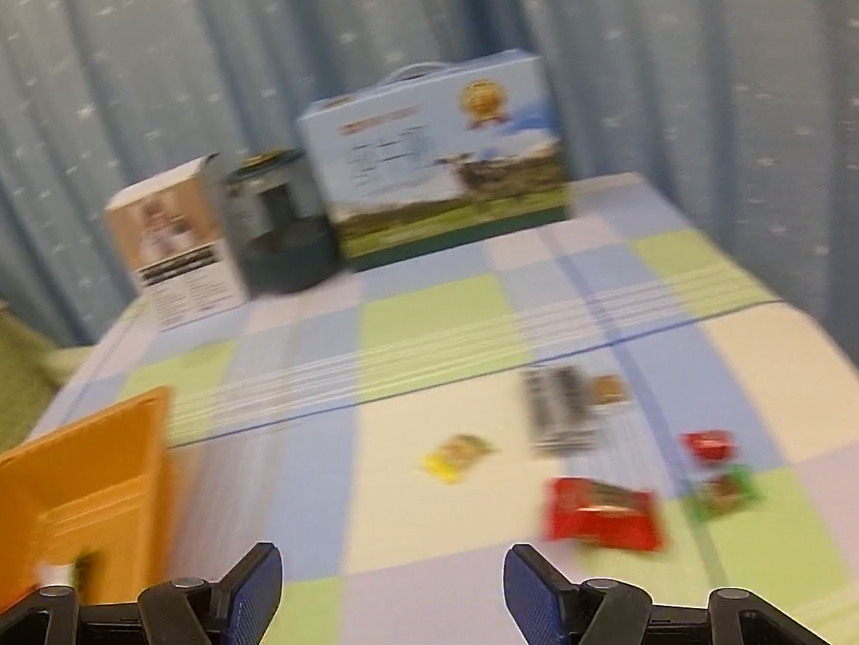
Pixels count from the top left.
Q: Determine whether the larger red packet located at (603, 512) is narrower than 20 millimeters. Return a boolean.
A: false
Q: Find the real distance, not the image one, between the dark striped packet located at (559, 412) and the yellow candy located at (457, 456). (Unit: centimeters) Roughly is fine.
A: A straight line from the dark striped packet located at (559, 412) to the yellow candy located at (457, 456) would be 8 centimeters long.
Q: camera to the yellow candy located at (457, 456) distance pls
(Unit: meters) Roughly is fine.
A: From the viewpoint of this photo, the yellow candy located at (457, 456) is 0.42 meters away.
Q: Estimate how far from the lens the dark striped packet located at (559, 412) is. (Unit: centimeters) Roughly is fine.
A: The z-distance from the camera to the dark striped packet located at (559, 412) is 40 centimeters.
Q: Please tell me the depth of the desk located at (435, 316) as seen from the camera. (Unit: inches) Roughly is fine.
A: The range from the camera to the desk located at (435, 316) is 23 inches.
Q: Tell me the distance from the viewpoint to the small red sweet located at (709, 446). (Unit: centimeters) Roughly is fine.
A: The depth of the small red sweet located at (709, 446) is 34 centimeters.
